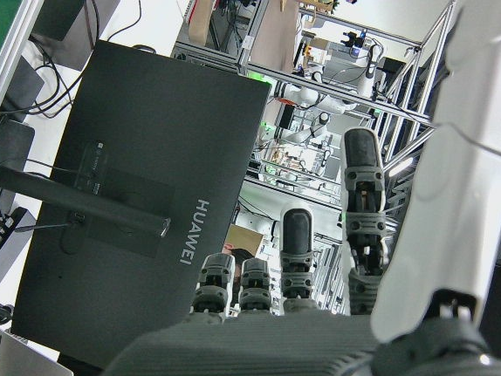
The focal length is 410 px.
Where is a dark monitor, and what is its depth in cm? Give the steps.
Location: (160, 133)
Edges: (90, 363), (182, 62)
Apparent span = √((182 - 90)² + (363 - 62)²) = 315 px
Real span ≈ 51.8 cm
Depth = focal length × real span / apparent span = 410 × 51.8 / 315 = 67.4 cm
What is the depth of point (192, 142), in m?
0.655
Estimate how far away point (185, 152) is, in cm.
65.4
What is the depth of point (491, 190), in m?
0.074
